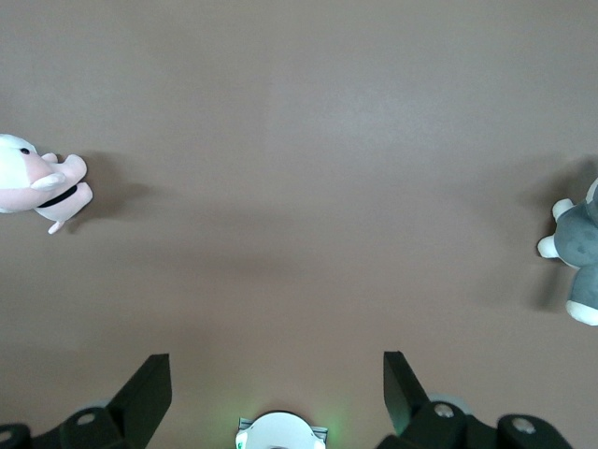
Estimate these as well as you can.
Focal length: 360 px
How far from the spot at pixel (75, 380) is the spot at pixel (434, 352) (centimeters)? The straight-line distance between the spot at pixel (434, 352) and the spot at pixel (75, 380) is 73.9cm.
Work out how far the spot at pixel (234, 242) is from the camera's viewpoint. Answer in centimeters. From where the picture was taken, the spot at pixel (234, 242) is about 68.0cm away.
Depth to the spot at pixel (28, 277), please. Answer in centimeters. In this image, the depth of the spot at pixel (28, 277) is roughly 70.4cm.
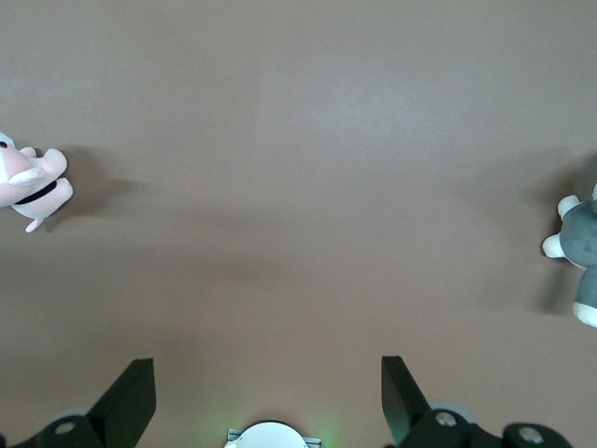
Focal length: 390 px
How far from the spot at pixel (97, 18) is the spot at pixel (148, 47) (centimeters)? The straight-line distance between the spot at pixel (148, 47) and the spot at pixel (97, 18) is 9.4cm.
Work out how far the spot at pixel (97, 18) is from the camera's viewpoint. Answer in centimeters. From where the picture was taken, the spot at pixel (97, 18) is about 61.7cm away.
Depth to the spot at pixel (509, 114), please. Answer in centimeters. In this image, the depth of the spot at pixel (509, 114) is roughly 63.7cm.
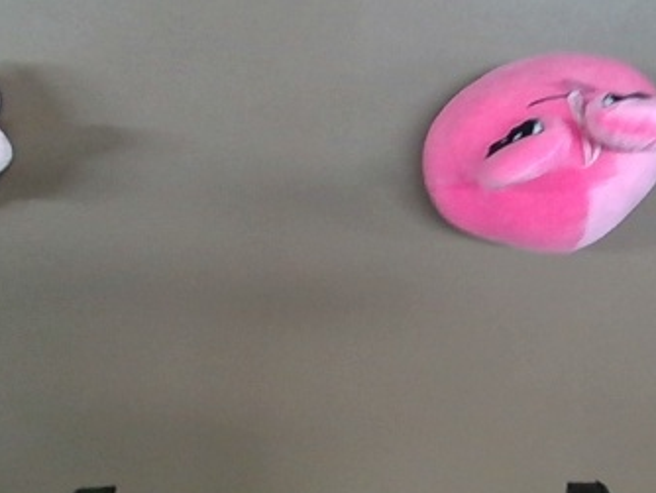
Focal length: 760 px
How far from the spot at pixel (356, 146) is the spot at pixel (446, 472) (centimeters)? The straight-line distance between the spot at pixel (446, 472) and the spot at pixel (356, 146) is 32.3cm.
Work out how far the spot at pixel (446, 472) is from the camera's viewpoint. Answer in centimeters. From where the picture was taken, the spot at pixel (446, 472) is about 72.9cm away.
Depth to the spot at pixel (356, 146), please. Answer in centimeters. In this image, the depth of the spot at pixel (356, 146) is roughly 66.7cm.
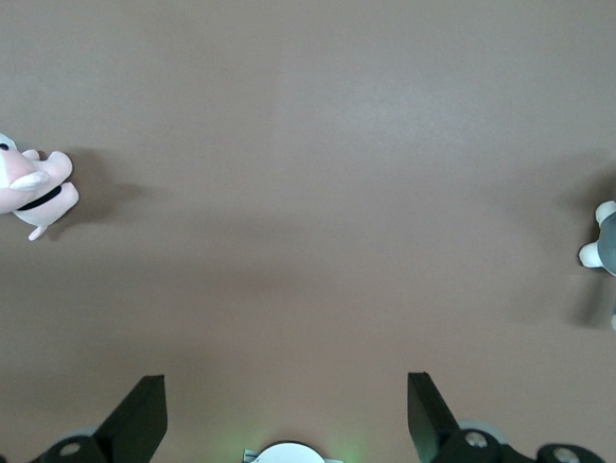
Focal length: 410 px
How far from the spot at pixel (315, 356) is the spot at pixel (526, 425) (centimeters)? The straight-line distance between the spot at pixel (526, 425) and the spot at pixel (315, 356) is 40.0cm.
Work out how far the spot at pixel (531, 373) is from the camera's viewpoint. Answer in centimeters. From where the picture was taken, the spot at pixel (531, 373) is about 70.5cm away.
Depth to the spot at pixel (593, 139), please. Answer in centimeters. In this image, the depth of the spot at pixel (593, 139) is roughly 63.0cm.
